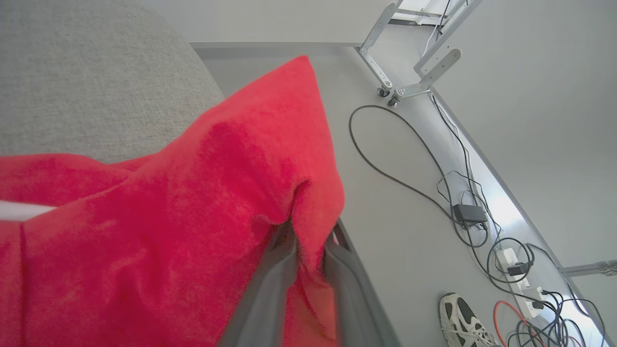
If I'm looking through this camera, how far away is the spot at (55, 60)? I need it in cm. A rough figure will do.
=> approximately 18 centimeters
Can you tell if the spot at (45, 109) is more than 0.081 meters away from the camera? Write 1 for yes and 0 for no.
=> 1
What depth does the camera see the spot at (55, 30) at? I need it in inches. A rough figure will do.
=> approximately 8 inches
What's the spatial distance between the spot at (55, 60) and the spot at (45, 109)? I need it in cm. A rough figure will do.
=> approximately 5 centimeters
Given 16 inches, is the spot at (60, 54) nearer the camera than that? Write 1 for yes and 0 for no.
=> 1
